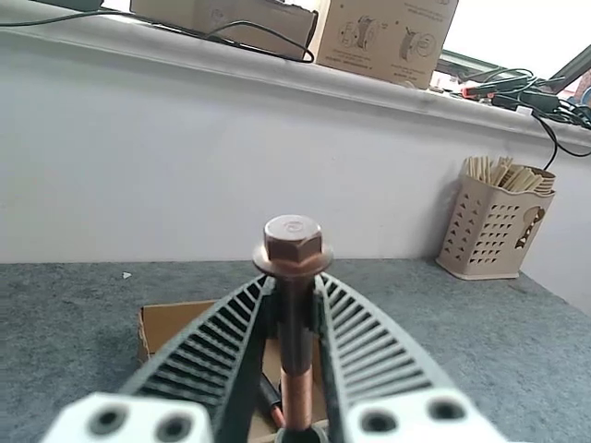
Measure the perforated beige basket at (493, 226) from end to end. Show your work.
Real size ≈ 15.3 cm
Endpoints: (478, 279), (507, 191)
Size in pixels = √((507 − 478)² + (279 − 191)²) = 93 px
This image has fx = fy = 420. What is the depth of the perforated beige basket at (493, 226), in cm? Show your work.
Distance = focal length × real size ÷ size in pixels = 420 × 15.3 ÷ 93 = 69.1 cm
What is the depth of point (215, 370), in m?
0.091
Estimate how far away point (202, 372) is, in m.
0.092
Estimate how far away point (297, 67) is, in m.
0.468
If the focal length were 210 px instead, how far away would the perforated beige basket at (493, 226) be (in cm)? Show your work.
Distance = focal length × real size ÷ size in pixels = 210 × 15.3 ÷ 93 = 34.5 cm
